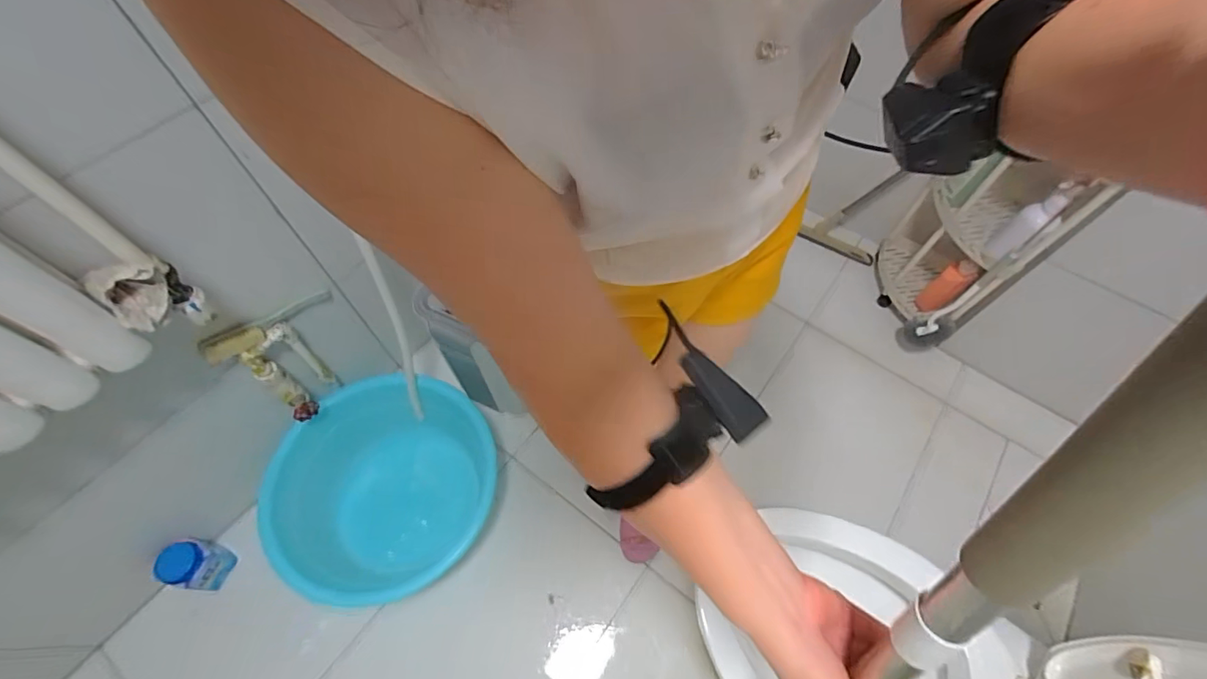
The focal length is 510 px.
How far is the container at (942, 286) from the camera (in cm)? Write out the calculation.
Endpoints: (918, 311), (974, 263)
Physical span ≈ 18.2 cm
Apparent span = sqrt((974 - 918)^2 + (311 - 263)^2) = 74 px
Distance = focal length * physical span / apparent span = 510 * 18.2 / 74 = 125.4 cm
